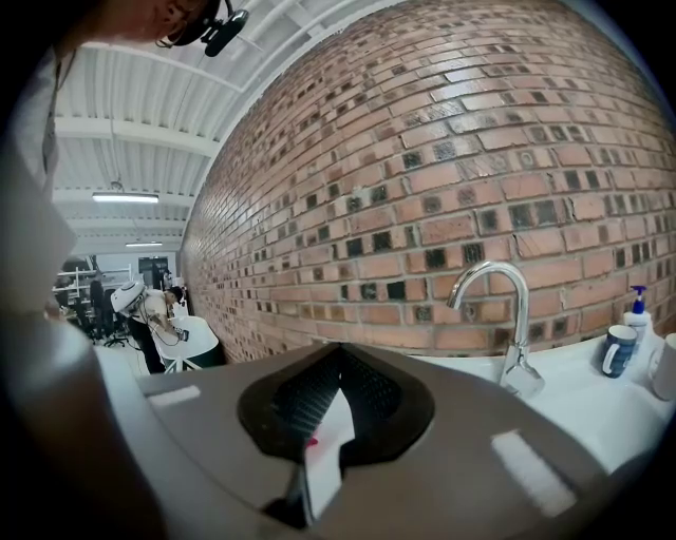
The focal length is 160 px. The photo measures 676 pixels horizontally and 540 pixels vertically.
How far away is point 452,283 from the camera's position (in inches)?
11.69

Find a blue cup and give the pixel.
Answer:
(617, 350)

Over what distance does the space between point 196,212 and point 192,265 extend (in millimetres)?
935

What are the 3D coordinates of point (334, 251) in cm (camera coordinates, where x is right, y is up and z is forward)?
(-1.6, 4.5, 46.5)

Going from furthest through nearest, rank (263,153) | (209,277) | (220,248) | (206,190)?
(206,190) → (209,277) → (220,248) → (263,153)

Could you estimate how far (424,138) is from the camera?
0.297 m

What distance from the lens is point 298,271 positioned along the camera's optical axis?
1.836 ft

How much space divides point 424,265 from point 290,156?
2.074 ft

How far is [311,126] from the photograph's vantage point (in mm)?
493

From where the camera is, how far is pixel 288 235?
578 millimetres

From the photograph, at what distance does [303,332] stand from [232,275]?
714mm

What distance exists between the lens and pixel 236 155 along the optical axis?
3.071 ft

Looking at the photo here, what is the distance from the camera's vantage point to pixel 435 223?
309 mm

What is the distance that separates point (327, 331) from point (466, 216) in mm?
493

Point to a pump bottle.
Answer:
(637,312)

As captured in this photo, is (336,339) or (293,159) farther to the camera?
(293,159)

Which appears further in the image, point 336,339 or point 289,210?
point 289,210

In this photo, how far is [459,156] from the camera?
260mm

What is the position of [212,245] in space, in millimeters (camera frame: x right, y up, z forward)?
(-1181, 200, 1249)
